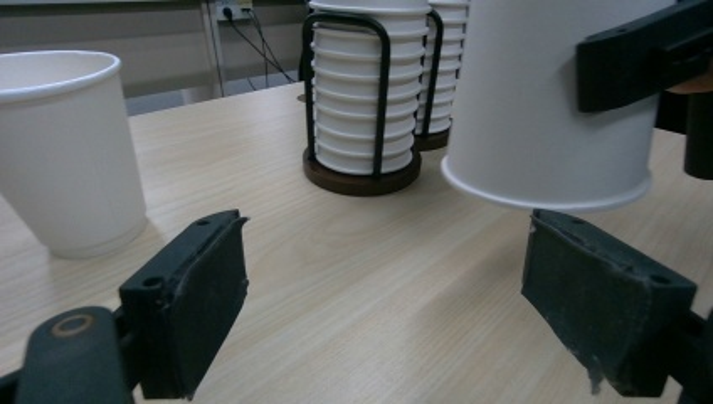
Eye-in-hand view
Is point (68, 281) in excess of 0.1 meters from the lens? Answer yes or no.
yes
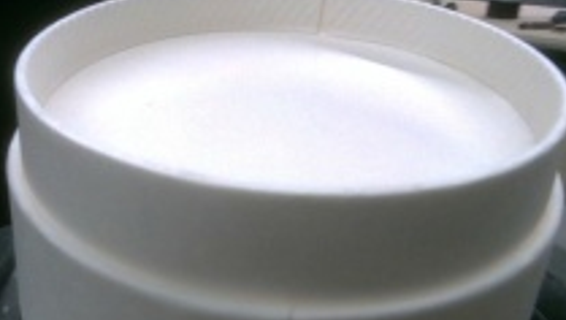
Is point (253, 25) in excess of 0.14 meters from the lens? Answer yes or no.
no
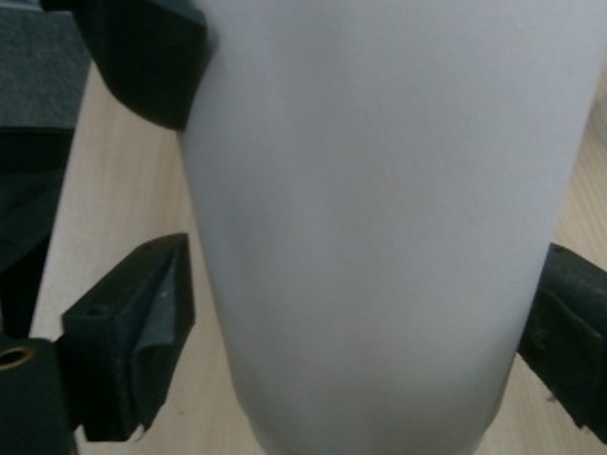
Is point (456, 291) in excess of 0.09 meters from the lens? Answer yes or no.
no
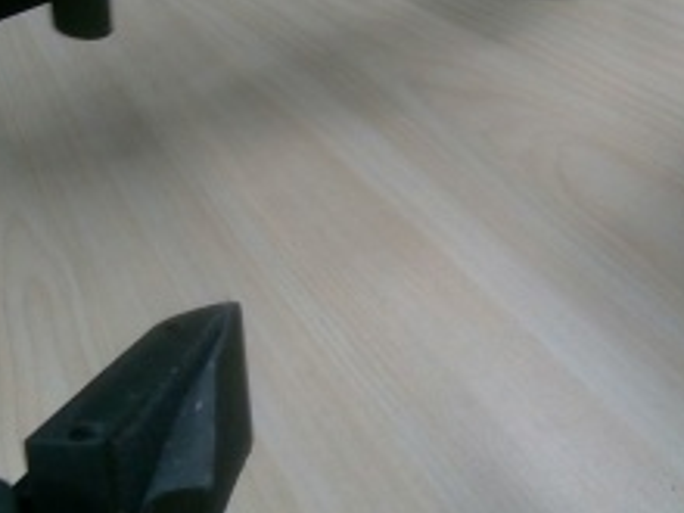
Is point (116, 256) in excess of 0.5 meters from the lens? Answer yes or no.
no
